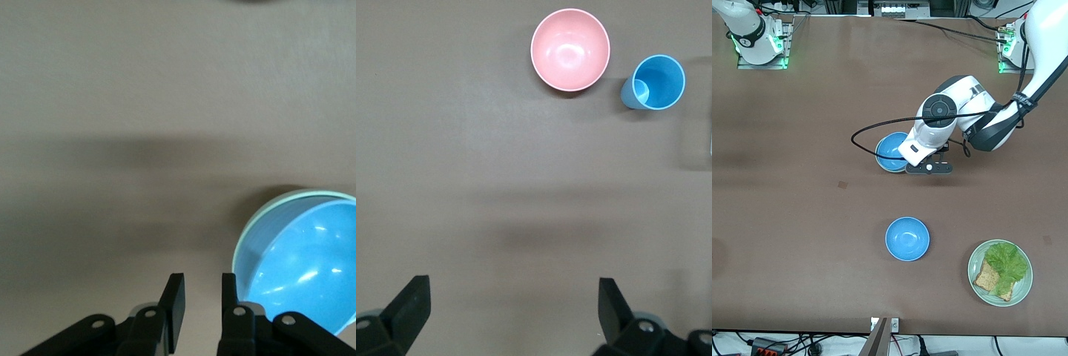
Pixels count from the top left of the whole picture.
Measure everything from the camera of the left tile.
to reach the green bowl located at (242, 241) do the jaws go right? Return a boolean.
True
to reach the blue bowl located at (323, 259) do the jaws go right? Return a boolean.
True
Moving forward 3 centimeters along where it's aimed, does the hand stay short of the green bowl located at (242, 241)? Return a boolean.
True
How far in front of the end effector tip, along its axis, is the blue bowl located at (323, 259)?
Along where the gripper points, the separation between its tips and the blue bowl located at (323, 259) is 10.0 centimeters.
